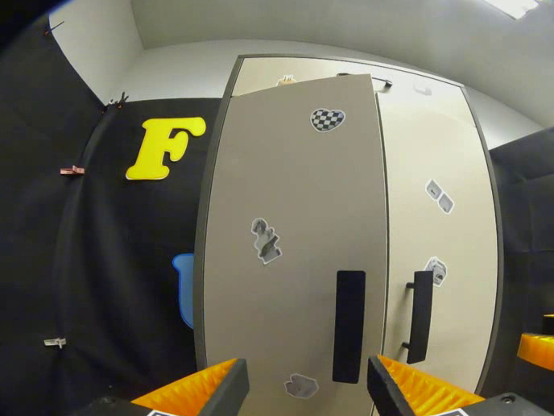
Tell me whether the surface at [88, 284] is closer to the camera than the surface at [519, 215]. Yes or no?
yes
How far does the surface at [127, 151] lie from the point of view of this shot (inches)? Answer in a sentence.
The depth at the surface at [127, 151] is 33.6 in.
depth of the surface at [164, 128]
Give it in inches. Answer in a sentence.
The range from the camera to the surface at [164, 128] is 34.9 in.
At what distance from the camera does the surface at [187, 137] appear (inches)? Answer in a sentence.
The distance between the lens and the surface at [187, 137] is 34.8 in.
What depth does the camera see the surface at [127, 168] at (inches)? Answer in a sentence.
The surface at [127, 168] lies at roughly 32.9 in from the camera.
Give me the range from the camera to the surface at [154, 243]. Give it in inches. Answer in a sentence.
In camera coordinates, the surface at [154, 243] has a depth of 30.6 in.
